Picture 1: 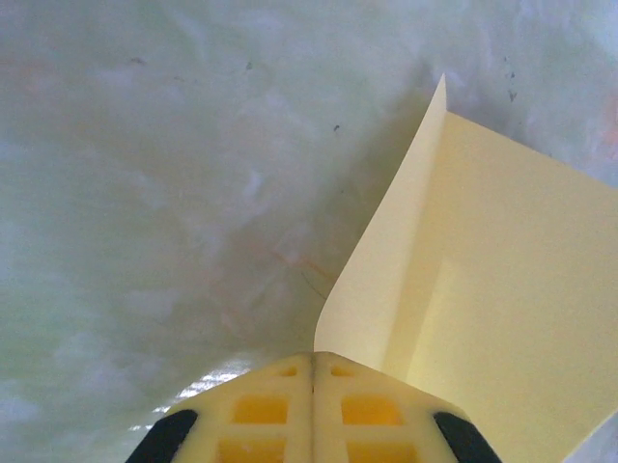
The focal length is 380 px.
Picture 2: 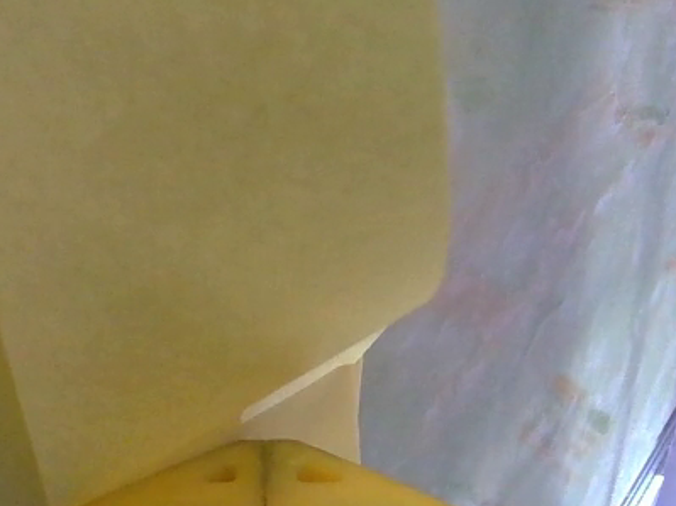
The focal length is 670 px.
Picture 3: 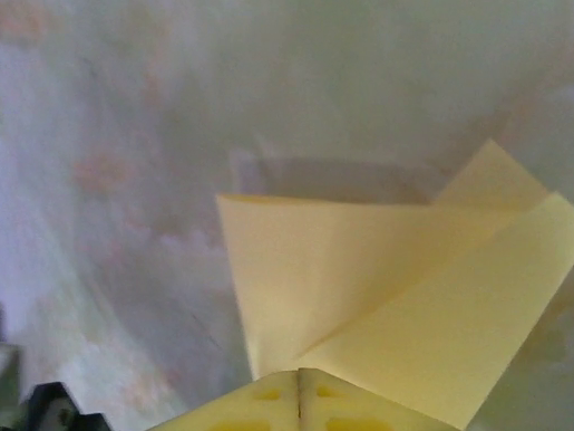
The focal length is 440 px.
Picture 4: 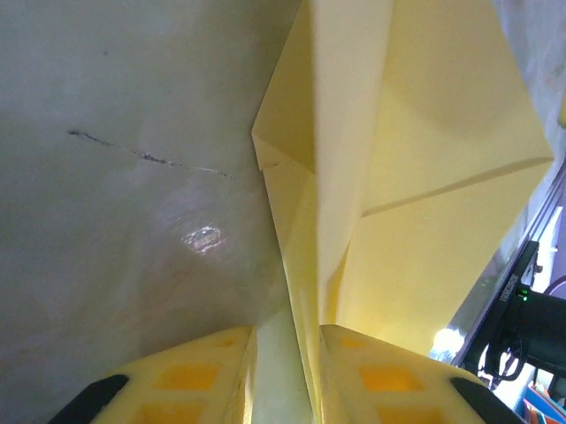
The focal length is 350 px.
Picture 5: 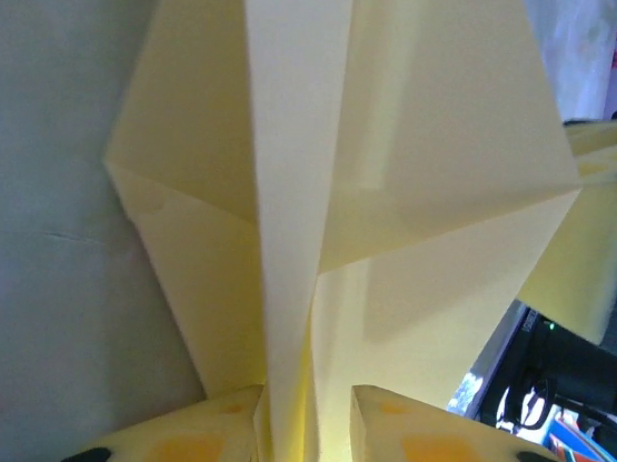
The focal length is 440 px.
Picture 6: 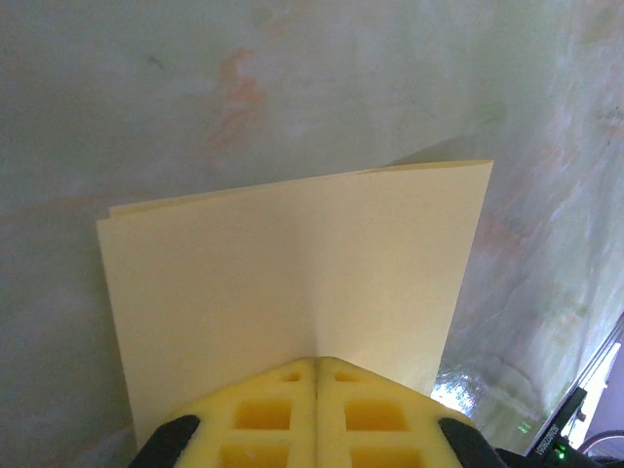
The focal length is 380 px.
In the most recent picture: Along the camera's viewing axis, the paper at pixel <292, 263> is 75 millimetres out.
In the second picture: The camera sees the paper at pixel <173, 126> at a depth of 64 millimetres.
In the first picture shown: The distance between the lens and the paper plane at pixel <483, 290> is 123 millimetres.
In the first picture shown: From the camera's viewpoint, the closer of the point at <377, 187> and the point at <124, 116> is the point at <124, 116>.
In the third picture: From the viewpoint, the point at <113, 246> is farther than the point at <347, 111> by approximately 120 millimetres.
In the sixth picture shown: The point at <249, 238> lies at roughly 67 millimetres from the camera.
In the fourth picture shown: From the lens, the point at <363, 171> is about 103 millimetres away.
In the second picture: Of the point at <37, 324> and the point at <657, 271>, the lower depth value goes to the point at <37, 324>.
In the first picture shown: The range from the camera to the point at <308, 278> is 108 millimetres.
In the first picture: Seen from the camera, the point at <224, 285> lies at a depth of 96 millimetres.
